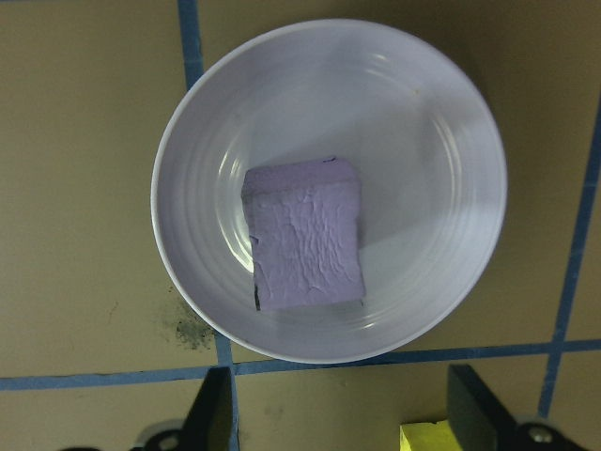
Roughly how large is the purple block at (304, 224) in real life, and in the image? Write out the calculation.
Real span ~ 7.8 cm
Edge pixels: (298, 164), (314, 305)
Span in pixels = sqrt((314 - 298)**2 + (305 - 164)**2) = 142 px
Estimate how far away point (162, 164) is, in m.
0.23
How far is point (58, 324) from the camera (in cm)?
28.6
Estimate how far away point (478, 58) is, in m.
0.25
